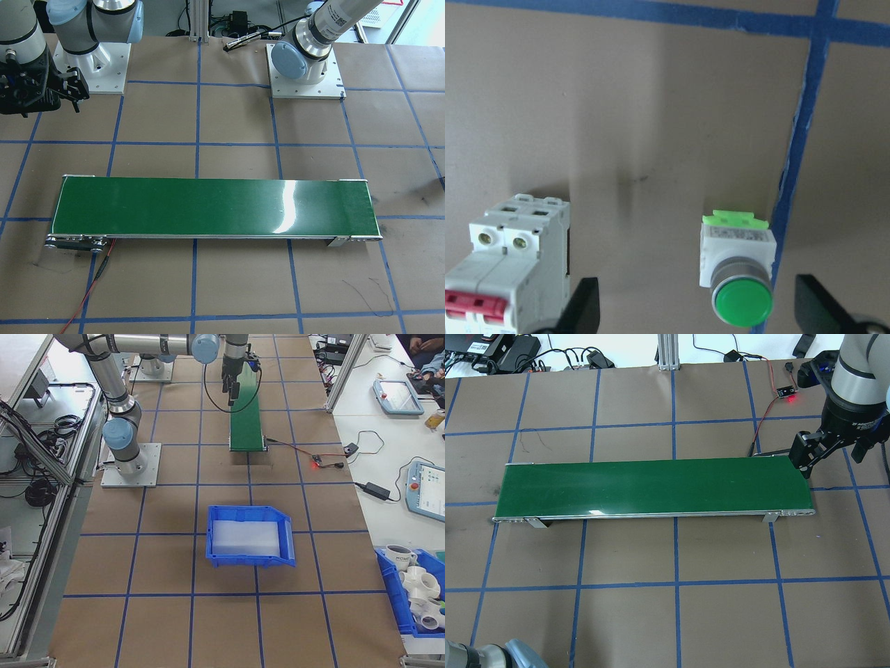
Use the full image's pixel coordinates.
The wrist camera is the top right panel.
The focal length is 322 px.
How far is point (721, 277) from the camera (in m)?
0.14
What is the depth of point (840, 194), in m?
0.18
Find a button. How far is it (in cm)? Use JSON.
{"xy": [735, 268], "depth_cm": 14.4}
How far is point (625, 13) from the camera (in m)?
0.16
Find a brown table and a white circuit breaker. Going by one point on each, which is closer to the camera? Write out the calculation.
Brown table: pixel (654, 105), depth ≈ 17.5 cm
White circuit breaker: pixel (503, 264), depth ≈ 15.3 cm
Depths: 15.3 < 17.5
Closer: white circuit breaker
